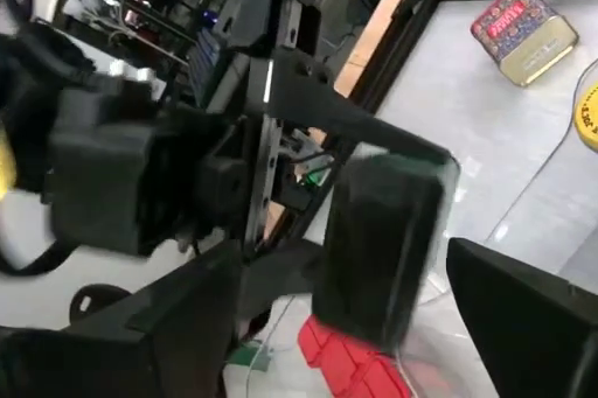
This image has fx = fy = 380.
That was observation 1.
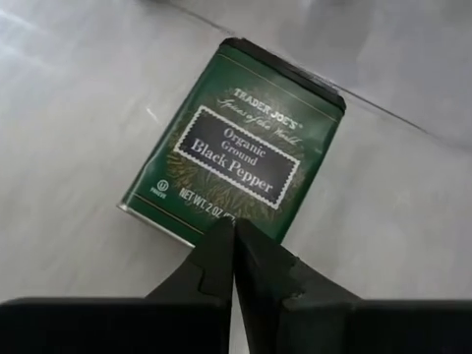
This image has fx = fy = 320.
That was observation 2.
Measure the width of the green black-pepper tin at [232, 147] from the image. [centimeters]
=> 4.9 centimetres
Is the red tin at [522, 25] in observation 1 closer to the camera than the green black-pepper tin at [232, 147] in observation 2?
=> no
